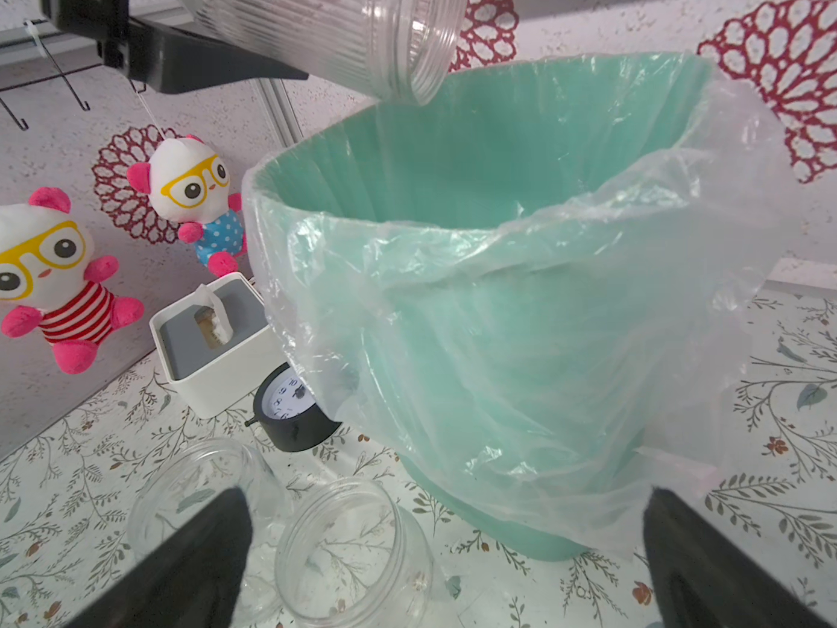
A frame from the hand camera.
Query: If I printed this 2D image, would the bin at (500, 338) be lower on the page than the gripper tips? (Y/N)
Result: N.
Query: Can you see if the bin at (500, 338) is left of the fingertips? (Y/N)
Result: N.
